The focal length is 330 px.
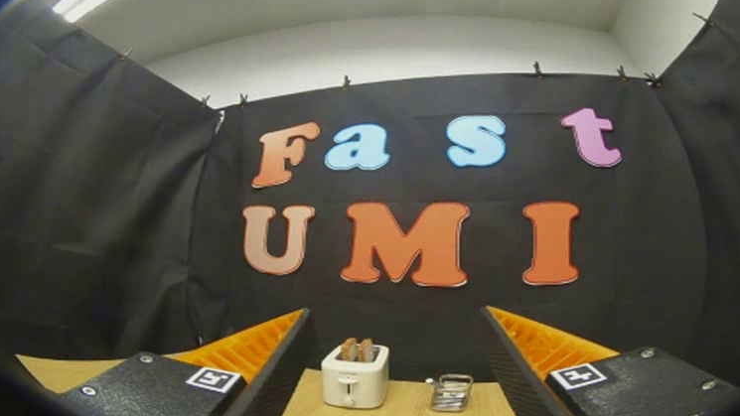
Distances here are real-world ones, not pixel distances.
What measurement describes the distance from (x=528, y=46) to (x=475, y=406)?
7.026 ft

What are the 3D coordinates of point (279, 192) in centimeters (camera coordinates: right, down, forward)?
(-31.8, -6.3, 111.1)

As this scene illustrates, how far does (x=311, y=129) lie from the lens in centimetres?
114.7

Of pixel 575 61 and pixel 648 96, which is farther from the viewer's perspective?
pixel 575 61

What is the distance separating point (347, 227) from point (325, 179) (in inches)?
8.15

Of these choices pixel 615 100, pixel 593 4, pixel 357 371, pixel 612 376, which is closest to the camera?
pixel 612 376

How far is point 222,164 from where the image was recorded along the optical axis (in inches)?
47.27

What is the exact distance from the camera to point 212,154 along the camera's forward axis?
1.216 metres

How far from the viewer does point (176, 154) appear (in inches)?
43.06

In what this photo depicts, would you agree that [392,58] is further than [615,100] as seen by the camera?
Yes

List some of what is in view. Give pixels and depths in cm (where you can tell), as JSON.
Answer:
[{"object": "white toaster", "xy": [355, 377], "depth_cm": 63.0}, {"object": "small clear glass cup", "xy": [451, 392]}]

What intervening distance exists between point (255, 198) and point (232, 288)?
0.389 meters

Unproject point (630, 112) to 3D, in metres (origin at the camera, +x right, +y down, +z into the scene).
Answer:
(0.951, -0.398, 0.859)

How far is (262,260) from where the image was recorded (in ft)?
3.494

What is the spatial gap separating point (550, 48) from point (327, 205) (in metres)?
1.843

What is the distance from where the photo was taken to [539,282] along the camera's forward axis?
0.823 metres

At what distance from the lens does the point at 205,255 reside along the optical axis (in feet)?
3.552

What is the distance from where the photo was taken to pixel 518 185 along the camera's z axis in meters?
0.909
